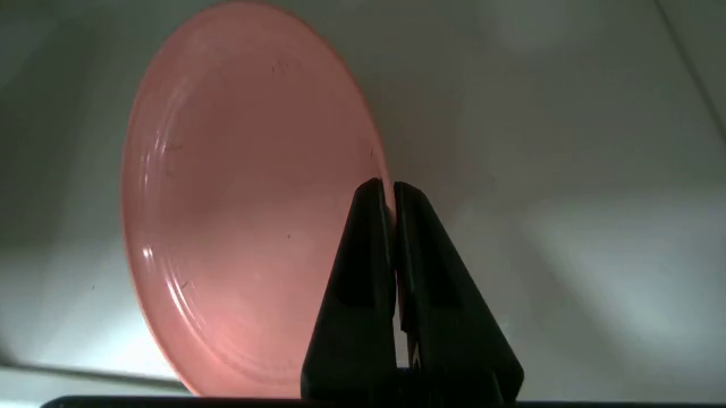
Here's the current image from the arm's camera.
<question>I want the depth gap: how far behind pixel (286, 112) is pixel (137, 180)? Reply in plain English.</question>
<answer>From the camera, pixel (137, 180) is more distant than pixel (286, 112) by 28 mm.</answer>
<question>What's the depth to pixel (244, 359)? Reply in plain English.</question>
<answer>From the viewpoint of this photo, pixel (244, 359) is 172 mm away.</answer>
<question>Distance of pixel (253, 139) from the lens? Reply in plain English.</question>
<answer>From where the picture was taken, pixel (253, 139) is about 173 mm away.</answer>
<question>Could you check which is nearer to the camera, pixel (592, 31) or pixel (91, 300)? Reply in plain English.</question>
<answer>In the comparison between pixel (592, 31) and pixel (91, 300), the closer to the camera is pixel (592, 31).</answer>
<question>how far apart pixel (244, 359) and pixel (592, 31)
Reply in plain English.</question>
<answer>The distance of pixel (244, 359) from pixel (592, 31) is about 237 mm.</answer>
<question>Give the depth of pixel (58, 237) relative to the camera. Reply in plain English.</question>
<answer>The z-distance from the camera to pixel (58, 237) is 279 mm.</answer>
